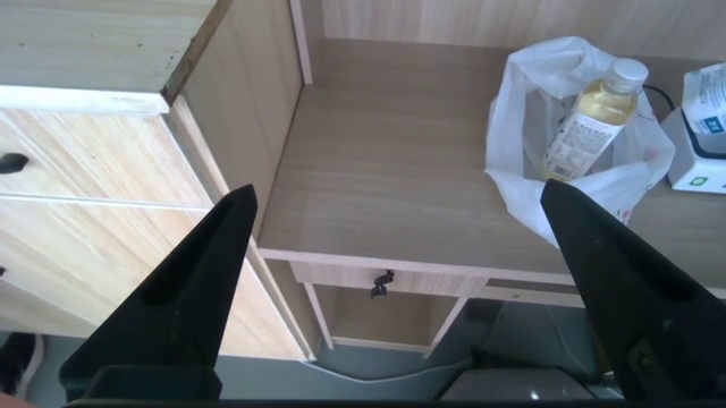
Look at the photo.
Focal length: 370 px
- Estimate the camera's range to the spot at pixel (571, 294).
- 56.3 centimetres.
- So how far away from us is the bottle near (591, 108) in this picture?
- 45.3 centimetres.
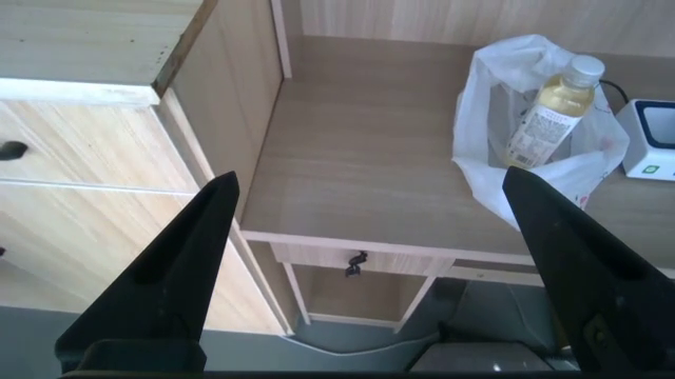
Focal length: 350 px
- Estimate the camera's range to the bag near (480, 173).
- 45.0 centimetres.
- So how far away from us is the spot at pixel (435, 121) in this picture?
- 61.5 centimetres.
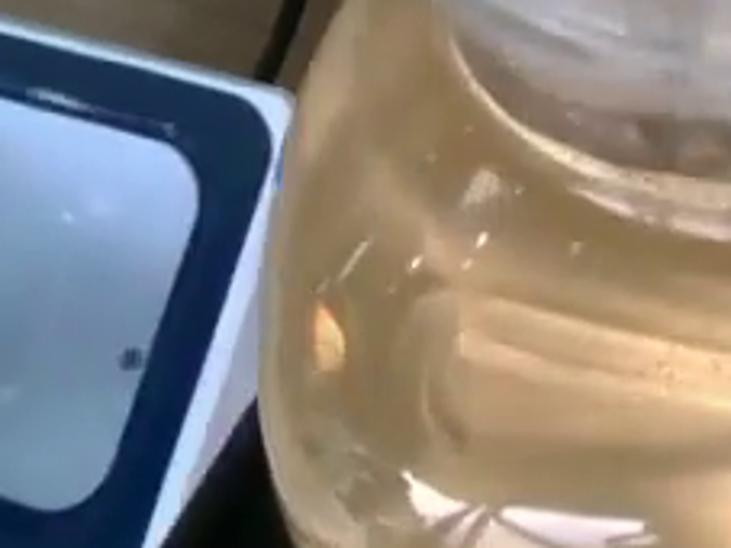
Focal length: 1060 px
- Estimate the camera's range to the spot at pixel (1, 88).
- 21.6 centimetres.
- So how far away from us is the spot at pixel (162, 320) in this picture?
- 18.8 centimetres.
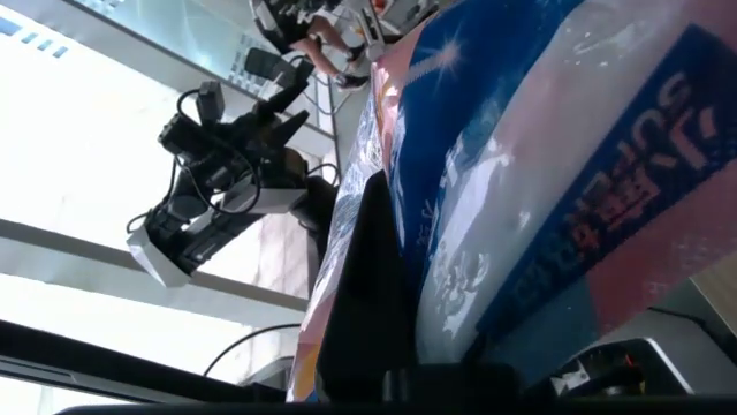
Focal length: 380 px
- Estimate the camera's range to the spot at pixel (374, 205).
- 8.9 centimetres.
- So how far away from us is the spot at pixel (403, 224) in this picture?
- 7.9 centimetres.
